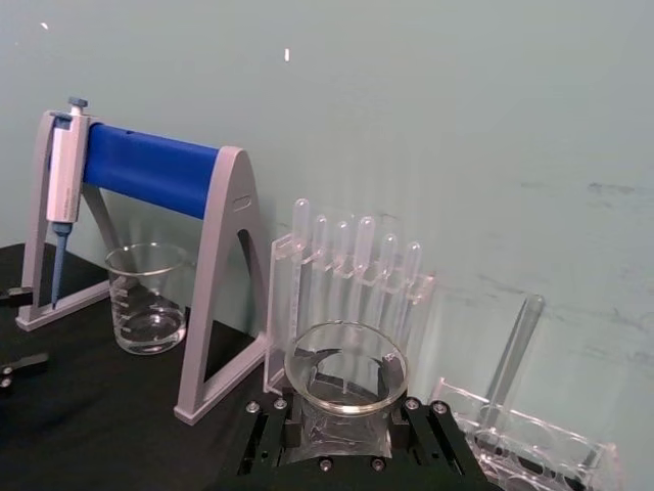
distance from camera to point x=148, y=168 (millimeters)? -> approx. 416 millimeters
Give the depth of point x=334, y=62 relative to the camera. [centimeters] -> approx. 39 centimeters
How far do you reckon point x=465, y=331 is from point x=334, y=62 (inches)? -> approx. 12 inches
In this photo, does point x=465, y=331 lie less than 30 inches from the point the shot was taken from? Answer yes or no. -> yes
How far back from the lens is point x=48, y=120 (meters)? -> approx. 0.48 meters
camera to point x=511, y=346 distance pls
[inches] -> approx. 15 inches
